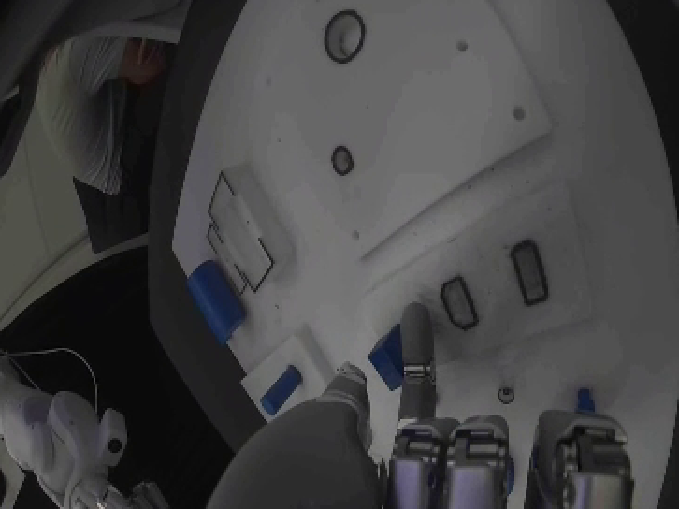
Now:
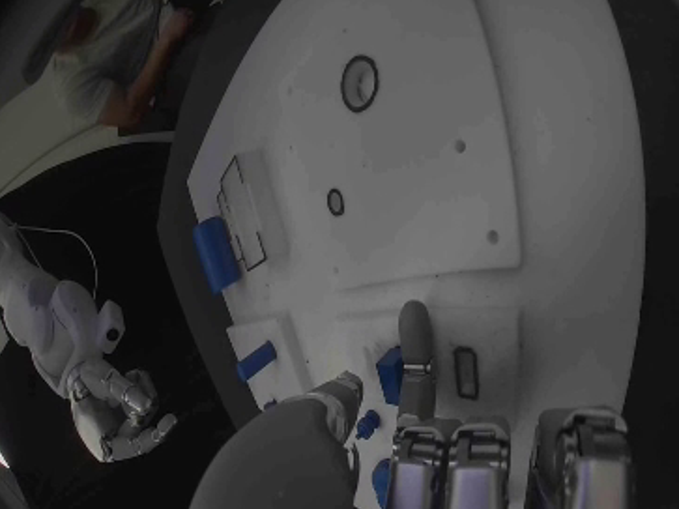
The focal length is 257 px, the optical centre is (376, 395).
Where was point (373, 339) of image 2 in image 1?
[413, 292]
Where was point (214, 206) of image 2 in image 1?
[204, 250]
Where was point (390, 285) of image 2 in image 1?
[418, 224]
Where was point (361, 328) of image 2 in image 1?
[397, 286]
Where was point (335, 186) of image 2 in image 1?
[339, 144]
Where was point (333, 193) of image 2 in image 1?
[338, 152]
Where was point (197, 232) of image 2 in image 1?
[191, 281]
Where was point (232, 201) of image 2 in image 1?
[225, 226]
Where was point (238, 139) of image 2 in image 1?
[218, 167]
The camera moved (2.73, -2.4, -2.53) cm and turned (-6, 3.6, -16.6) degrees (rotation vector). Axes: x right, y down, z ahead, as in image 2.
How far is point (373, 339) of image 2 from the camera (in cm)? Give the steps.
Match in image 1: (413, 292)
Lens distortion: too large to triangulate
Depth ≈ 15.4 cm
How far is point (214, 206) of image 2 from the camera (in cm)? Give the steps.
Match in image 1: (204, 250)
Lens distortion: too large to triangulate
Depth ≈ 21.3 cm
